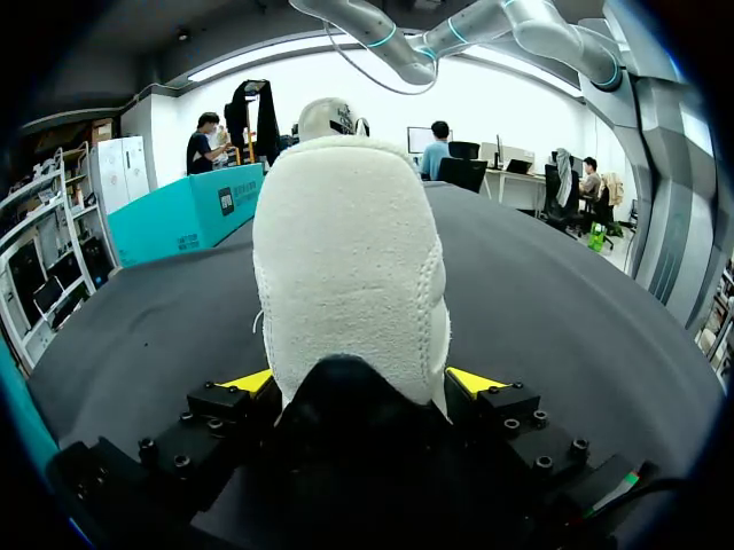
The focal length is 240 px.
**Question:** Identify whichever of the spot at pixel (225, 138) and the spot at pixel (501, 301) lies farther from the camera. Reply in plain English.
**Answer:** The farther one is the spot at pixel (225, 138).

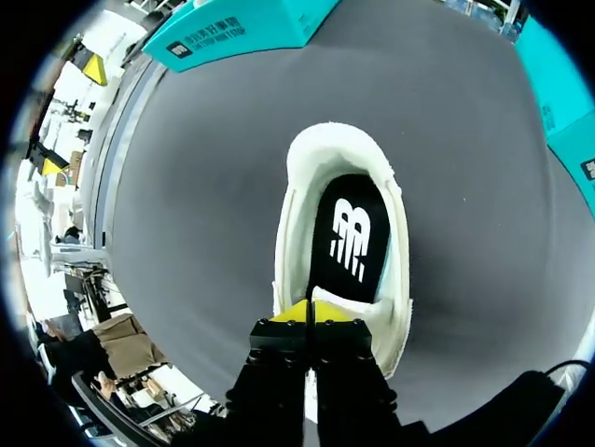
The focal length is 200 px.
**Question:** Identify whichever of the spot at pixel (167, 302) and the spot at pixel (295, 66) lies farther from the camera. Reply in plain English.
**Answer:** The farther one is the spot at pixel (167, 302).

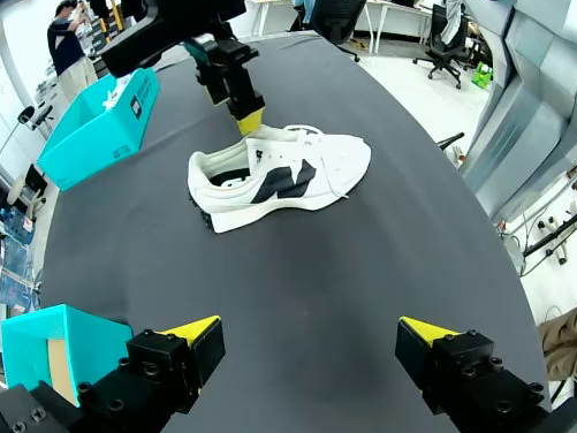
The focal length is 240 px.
**Question:** Identify whichever of the spot at pixel (310, 198) and the spot at pixel (264, 382) lies farther from the camera. Reply in plain English.
**Answer:** The farther one is the spot at pixel (310, 198).

